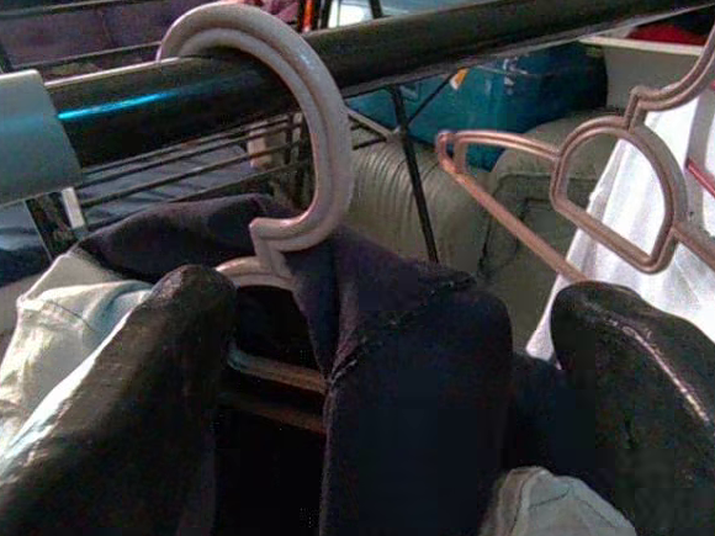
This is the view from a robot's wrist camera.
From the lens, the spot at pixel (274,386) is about 13.6 centimetres away.
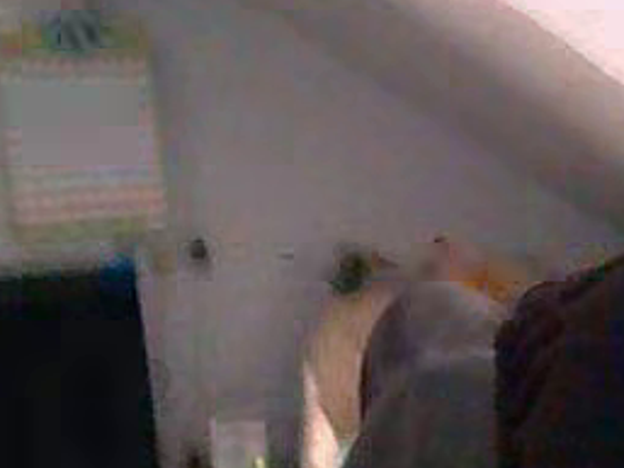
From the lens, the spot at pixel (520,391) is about 6.8 centimetres away.
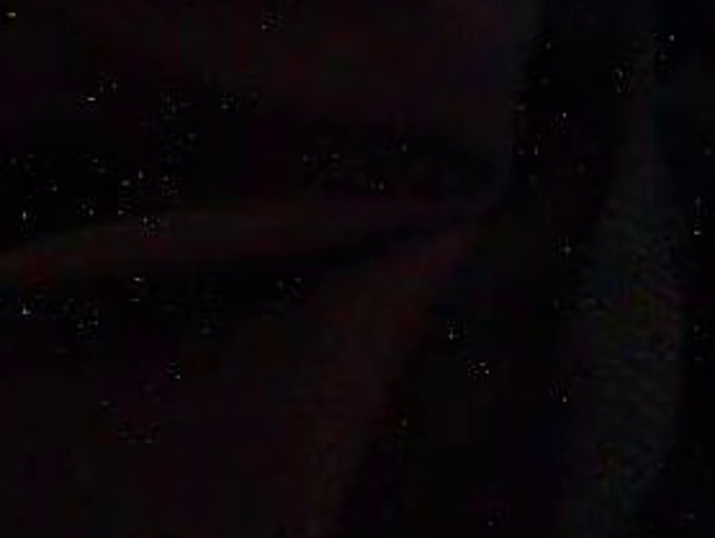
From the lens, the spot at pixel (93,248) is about 7.0 centimetres away.
